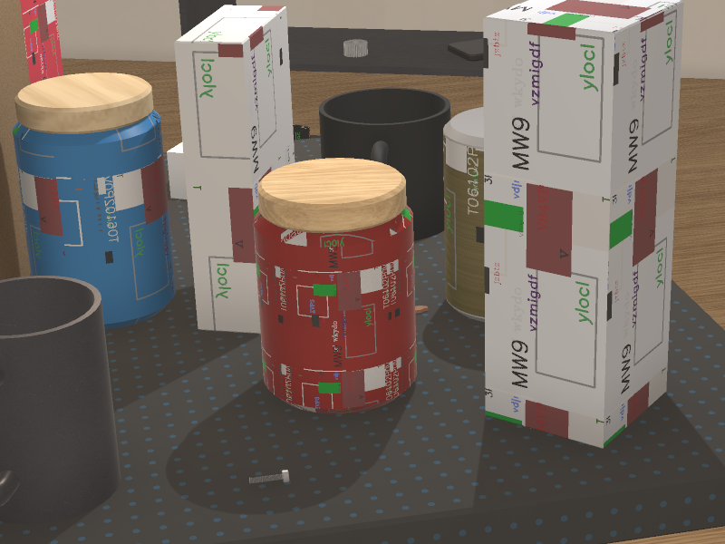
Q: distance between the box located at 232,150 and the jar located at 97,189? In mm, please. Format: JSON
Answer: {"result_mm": 80}
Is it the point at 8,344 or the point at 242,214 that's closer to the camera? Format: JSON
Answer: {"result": "point at 8,344"}
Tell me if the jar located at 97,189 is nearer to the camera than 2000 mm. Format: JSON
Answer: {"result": true}
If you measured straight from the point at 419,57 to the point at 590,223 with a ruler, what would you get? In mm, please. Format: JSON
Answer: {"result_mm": 1234}
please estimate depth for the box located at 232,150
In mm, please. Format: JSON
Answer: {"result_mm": 835}
